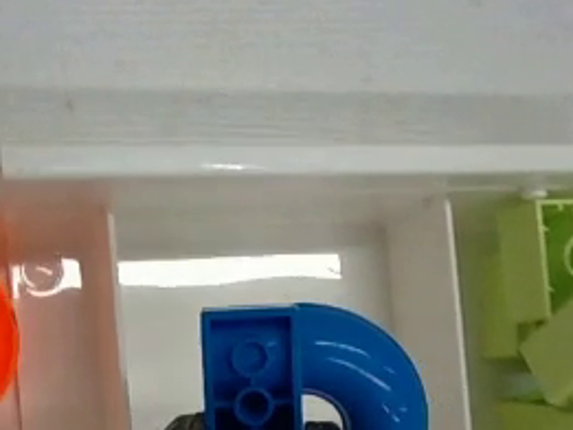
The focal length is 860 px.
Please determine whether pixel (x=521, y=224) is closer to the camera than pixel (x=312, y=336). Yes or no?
No.
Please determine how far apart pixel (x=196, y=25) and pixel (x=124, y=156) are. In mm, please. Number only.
88
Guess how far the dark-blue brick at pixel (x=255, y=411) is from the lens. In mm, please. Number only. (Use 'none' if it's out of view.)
142
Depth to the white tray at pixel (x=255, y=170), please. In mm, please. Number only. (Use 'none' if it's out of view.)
188
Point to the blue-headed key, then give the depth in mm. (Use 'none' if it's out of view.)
none
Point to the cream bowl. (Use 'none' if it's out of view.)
none
